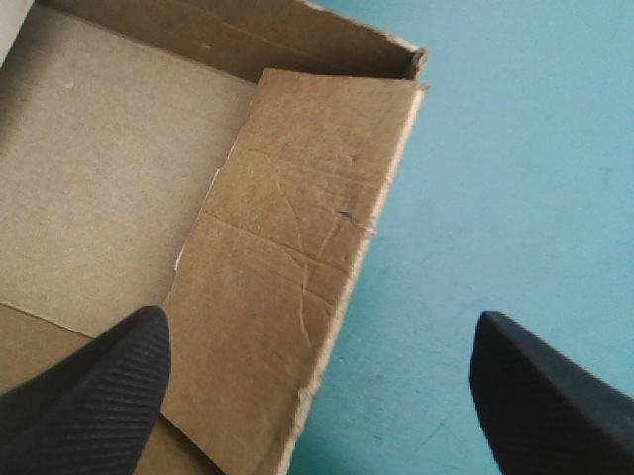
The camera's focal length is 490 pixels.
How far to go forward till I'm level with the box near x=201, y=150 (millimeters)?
176
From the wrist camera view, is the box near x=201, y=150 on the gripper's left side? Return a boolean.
True
